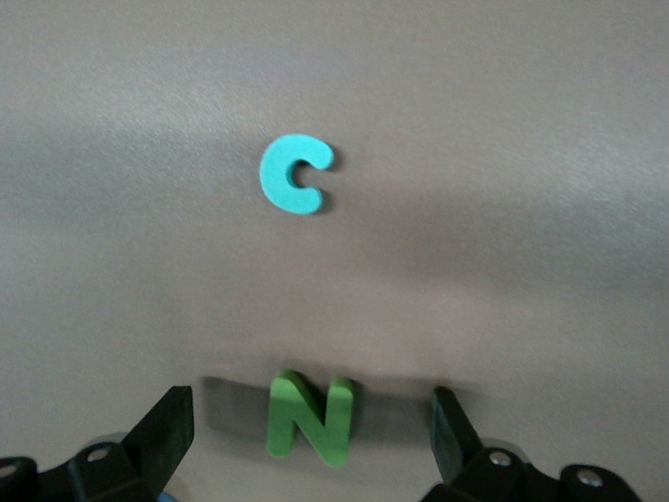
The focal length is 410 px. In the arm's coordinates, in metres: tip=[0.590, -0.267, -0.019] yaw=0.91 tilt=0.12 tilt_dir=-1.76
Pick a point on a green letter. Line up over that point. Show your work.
Green letter: pixel (294, 407)
Spot straight below the gripper: (312, 408)
Gap right in the picture ≈ -0.003 m
Gap up in the picture ≈ 0.012 m
Picture right, in the arm's axes = (cos(yaw), sin(yaw)) = (cos(0.91), sin(0.91)) = (0.614, 0.790)
Picture up, in the arm's axes = (-sin(yaw), cos(yaw)) = (-0.790, 0.614)
Move = gap right × picture right + gap up × picture up = -0.003 × (0.614, 0.790) + 0.012 × (-0.790, 0.614) = (-0.011, 0.005) m
Target = tip + move = (0.590, -0.267) + (-0.011, 0.005) = (0.579, -0.262) m
Distance to move = √((-0.011)² + 0.005²) = 0.012 m
Lined up before moving (within 0.02 m)? 0.012 < 0.02, so yes
